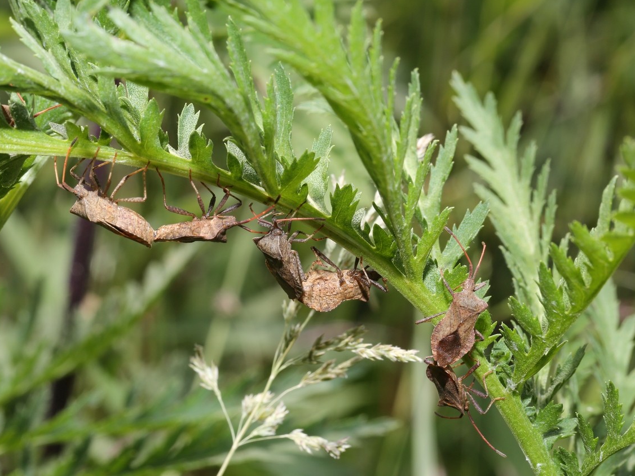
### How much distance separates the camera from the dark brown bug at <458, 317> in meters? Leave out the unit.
0.130

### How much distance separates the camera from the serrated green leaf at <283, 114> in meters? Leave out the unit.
0.125

